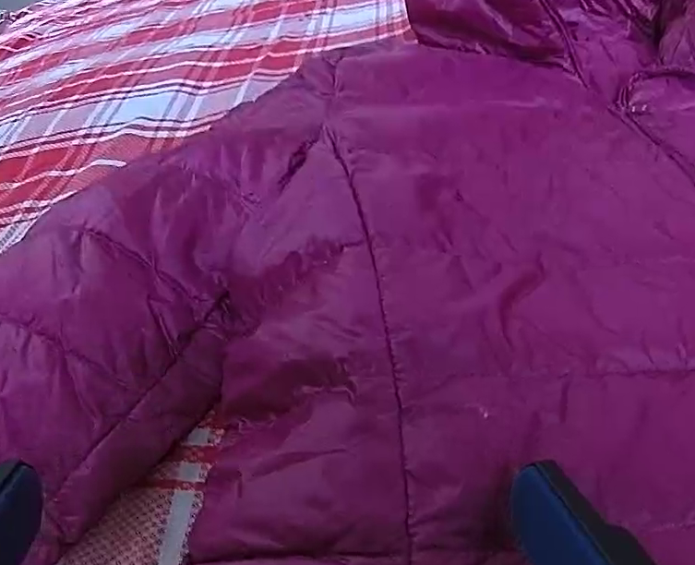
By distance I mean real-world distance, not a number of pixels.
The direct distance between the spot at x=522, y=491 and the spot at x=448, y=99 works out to 8.5 inches.
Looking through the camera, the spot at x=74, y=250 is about 8.0 inches away.
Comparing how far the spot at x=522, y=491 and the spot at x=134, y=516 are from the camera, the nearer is the spot at x=522, y=491.
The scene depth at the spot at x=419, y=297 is 6.4 inches.
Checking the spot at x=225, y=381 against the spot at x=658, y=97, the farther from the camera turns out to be the spot at x=658, y=97.
